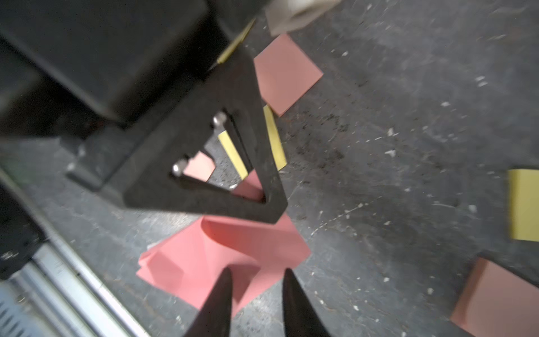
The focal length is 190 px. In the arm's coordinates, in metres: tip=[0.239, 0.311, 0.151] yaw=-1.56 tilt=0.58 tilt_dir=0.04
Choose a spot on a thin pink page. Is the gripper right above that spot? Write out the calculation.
Thin pink page: at (287, 72)
Spot straight below the gripper: (261, 267)
Offset right in the image ≈ 0.031 m
Offset up in the image ≈ 0.186 m
Image right, in the arm's axes = (cos(yaw), sin(yaw)) = (cos(-1.56), sin(-1.56)) = (0.011, -1.000)
Image up, in the arm's axes = (-sin(yaw), cos(yaw)) = (1.000, 0.011)
Move = offset right × image right + offset up × image up = 0.031 × (0.011, -1.000) + 0.186 × (1.000, 0.011) = (0.186, -0.029) m
New position = tip + move = (0.239, 0.311) + (0.186, -0.029) = (0.425, 0.282) m
Length of the move = √(0.186² + (-0.029)²) = 0.188 m
Lined up (within 0.02 m)? 0.188 ≥ 0.02, so no
